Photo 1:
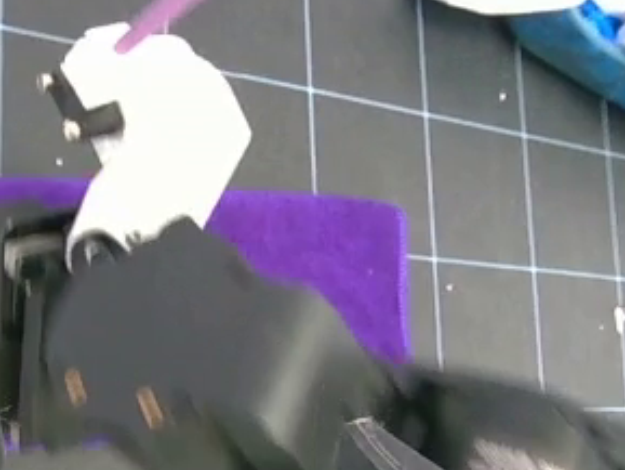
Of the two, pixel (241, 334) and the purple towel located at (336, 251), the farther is the purple towel located at (336, 251).
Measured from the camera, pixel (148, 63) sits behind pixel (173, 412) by 9.3 cm.
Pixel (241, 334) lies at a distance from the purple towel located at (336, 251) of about 36.8 cm.
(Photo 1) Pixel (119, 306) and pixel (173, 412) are 3.4 cm apart.
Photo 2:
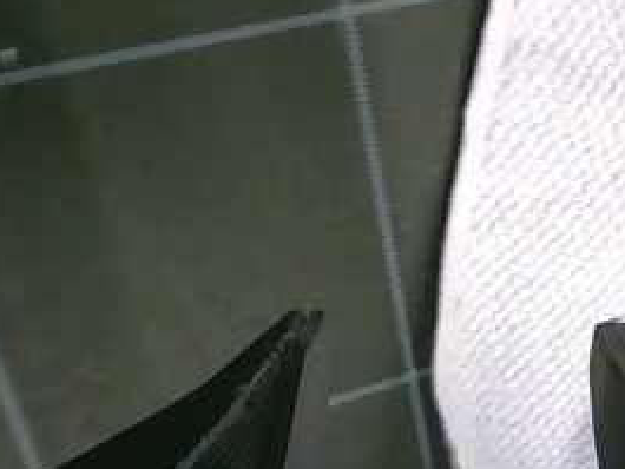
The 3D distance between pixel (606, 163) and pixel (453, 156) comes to 4.6 cm.
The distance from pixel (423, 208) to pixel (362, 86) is 3.9 cm.
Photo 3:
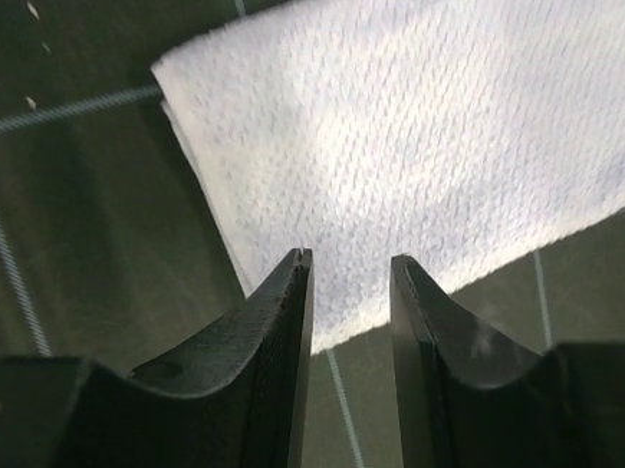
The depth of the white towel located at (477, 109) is 22.3 cm.
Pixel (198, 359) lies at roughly 8.2 cm from the camera.
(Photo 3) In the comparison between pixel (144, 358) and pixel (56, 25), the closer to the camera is pixel (56, 25).
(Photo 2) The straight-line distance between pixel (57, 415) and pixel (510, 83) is 14.8 cm.
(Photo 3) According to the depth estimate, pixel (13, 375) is 3.6 cm from the camera.
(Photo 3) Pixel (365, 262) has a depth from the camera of 22.4 cm.
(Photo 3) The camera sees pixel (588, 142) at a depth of 23.6 cm.
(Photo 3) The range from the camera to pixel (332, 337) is 22.4 cm.
